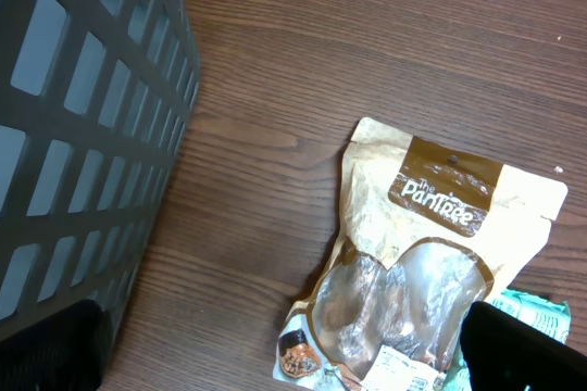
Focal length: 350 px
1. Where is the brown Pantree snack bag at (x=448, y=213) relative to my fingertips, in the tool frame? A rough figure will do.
Right 5 in, down 2 in, forward 6 in.
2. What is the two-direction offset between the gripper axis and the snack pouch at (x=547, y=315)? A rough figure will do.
Right 8 in, down 5 in.
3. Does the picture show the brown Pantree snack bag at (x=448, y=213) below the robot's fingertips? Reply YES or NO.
NO.
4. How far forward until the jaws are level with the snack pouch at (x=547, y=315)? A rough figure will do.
Approx. 5 in.
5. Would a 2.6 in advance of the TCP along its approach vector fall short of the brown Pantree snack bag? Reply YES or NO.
YES.
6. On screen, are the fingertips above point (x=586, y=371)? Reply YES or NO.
YES.
